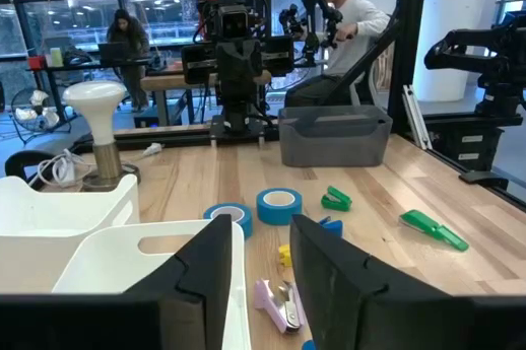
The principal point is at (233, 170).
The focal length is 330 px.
(1) Roughly where is the roll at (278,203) relative to the camera, in millimeters? Use x forward, y left, z up for the axes and give x, y, z.
Solution: (447, -62, -44)
